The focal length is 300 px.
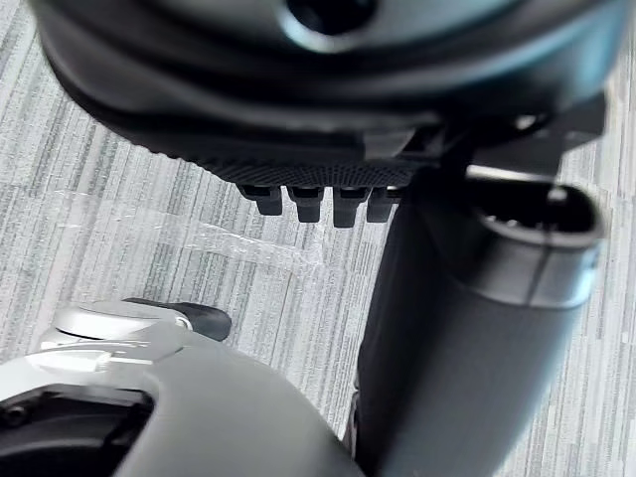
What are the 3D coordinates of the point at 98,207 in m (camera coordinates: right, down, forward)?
(-0.392, -0.081, 0.503)

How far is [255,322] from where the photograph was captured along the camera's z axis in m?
0.587

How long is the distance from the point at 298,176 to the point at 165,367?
7.5cm

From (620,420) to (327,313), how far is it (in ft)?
3.764

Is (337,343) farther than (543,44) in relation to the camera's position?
Yes

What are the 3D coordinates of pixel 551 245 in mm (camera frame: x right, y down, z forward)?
(27, -1, 36)

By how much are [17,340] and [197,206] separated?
1.138 ft

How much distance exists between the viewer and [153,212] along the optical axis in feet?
1.741

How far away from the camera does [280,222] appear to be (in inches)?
24.01

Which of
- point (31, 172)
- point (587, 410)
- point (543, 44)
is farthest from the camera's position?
point (587, 410)

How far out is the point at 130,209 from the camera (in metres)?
0.519

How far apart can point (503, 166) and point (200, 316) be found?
0.539m

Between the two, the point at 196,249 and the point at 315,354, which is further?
the point at 315,354

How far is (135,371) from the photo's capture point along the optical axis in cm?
9.3

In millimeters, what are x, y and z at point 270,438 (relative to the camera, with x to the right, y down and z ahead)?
(-15, 46, 74)

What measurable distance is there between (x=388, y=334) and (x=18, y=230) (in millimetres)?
653

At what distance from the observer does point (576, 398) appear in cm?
90.4

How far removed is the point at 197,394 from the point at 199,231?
1.718ft

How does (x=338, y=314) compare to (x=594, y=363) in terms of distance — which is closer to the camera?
(x=338, y=314)

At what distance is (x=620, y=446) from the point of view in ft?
3.244

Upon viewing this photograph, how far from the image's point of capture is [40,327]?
1.548 ft

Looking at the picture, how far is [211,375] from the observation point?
0.096m

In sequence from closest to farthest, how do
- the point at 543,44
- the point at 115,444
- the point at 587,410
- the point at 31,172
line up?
1. the point at 543,44
2. the point at 115,444
3. the point at 31,172
4. the point at 587,410
